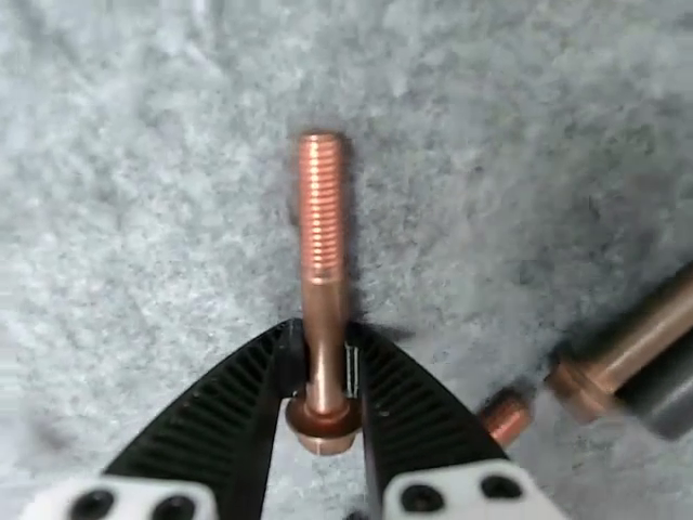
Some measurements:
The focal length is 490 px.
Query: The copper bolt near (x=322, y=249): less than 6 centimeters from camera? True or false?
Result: False
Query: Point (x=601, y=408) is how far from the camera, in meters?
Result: Point (x=601, y=408) sits about 0.109 meters away.
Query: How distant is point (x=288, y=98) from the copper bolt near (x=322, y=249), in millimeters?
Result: approx 31 millimeters
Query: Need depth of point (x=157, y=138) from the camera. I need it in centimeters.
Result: Maybe 10.0 centimeters.
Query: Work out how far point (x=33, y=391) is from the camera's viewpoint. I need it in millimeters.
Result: It's roughly 133 millimeters from the lens.
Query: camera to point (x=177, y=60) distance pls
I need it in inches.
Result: Somewhere near 3.7 inches.
